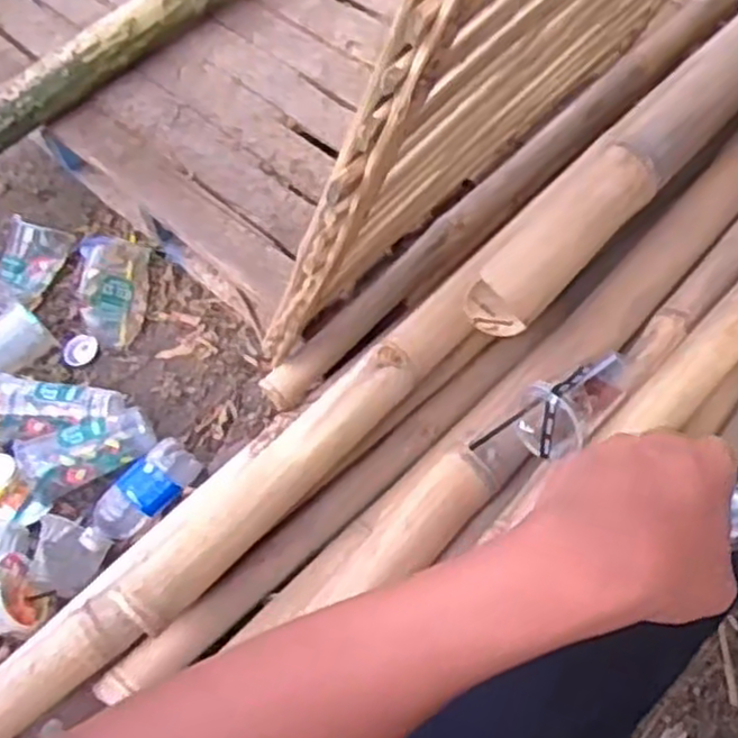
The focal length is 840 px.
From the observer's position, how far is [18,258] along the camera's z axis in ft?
4.392

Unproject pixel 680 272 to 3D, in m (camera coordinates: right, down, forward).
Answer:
(0.382, -0.115, 0.997)

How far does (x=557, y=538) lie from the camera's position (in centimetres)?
34.0

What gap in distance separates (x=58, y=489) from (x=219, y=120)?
0.609 meters

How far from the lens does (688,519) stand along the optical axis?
0.341m

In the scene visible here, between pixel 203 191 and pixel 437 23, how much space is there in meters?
0.891

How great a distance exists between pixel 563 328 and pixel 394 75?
58.0 centimetres

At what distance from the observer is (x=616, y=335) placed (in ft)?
3.143

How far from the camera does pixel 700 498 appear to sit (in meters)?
0.351

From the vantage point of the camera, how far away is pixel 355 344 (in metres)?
1.094

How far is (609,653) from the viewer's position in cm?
52.6

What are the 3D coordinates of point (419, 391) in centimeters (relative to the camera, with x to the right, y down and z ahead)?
(6.1, 2.8, 95.1)

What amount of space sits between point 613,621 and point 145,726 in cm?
19.4

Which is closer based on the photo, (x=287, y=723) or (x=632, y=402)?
(x=287, y=723)

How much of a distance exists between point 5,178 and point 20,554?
735 mm

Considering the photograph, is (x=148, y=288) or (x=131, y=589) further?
(x=148, y=288)

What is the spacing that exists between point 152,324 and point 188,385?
0.136 m

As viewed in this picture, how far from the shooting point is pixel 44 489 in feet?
3.505

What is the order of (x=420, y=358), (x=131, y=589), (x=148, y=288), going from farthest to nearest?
1. (x=148, y=288)
2. (x=420, y=358)
3. (x=131, y=589)

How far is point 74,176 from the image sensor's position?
56.72 inches

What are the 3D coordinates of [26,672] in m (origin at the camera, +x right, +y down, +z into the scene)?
(-0.314, 0.285, 0.803)

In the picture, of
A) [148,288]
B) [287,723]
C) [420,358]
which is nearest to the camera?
[287,723]
